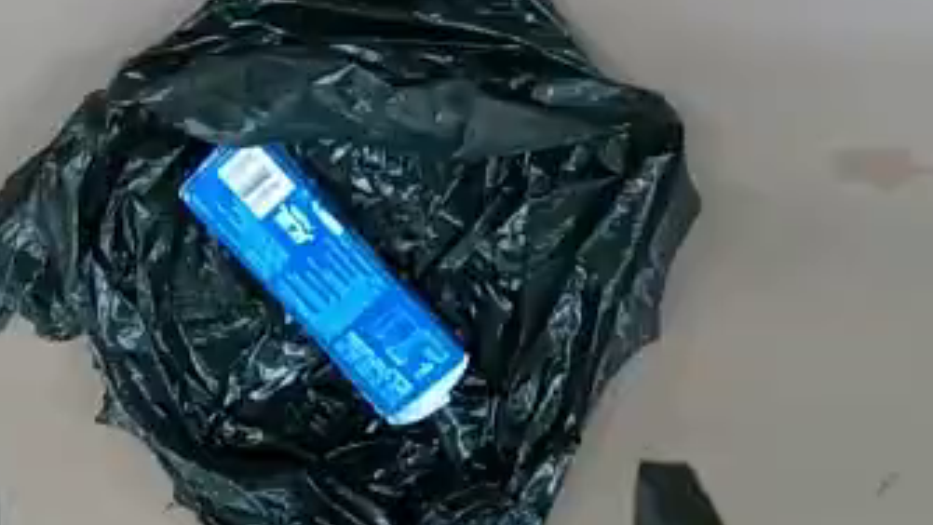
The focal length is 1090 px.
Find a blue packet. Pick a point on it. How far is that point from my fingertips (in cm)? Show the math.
Where the fingertips would meet: pixel (322, 479), depth ≈ 15.6 cm
Blue packet: pixel (322, 286), depth ≈ 58.3 cm
Ahead = object depth − fingertip depth = 58.3 − 15.6 = 42.7 cm
Right of the fingertips ≈ -2.2 cm
Down from the fingertips ≈ 3.5 cm
Distance = √(ahead² + right² + down²) = √(42.7² + (-2.2)² + 3.5²) = 42.9 cm
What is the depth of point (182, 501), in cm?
61.3
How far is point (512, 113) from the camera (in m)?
0.513
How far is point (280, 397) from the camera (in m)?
0.655
